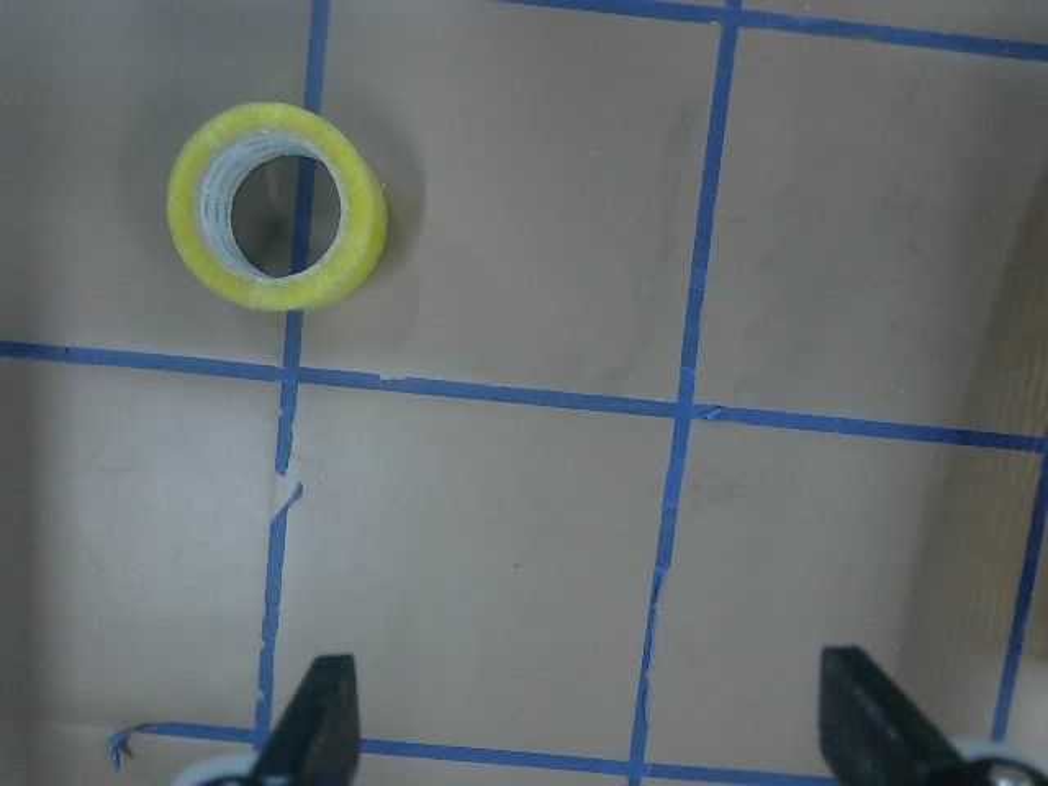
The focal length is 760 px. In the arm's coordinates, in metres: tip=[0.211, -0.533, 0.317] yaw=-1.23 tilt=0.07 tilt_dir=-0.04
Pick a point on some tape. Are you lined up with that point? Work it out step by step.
Tape: pixel (249, 135)
Spot straight below the gripper: (537, 469)
Error right in the picture ≈ -0.154 m
Error up in the picture ≈ 0.195 m
Picture right, in the arm's axes = (cos(yaw), sin(yaw)) = (cos(-1.23), sin(-1.23)) = (0.334, -0.942)
Picture up, in the arm's axes = (-sin(yaw), cos(yaw)) = (0.942, 0.334)
Move = error right × picture right + error up × picture up = -0.154 × (0.334, -0.942) + 0.195 × (0.942, 0.334) = (0.132, 0.210) m
Goal = tip + move = (0.211, -0.533) + (0.132, 0.210) = (0.343, -0.323) m
Length of the move = √(0.132² + 0.210²) = 0.248 m
Lined up (within 0.02 m)? 0.248 ≥ 0.02, so no
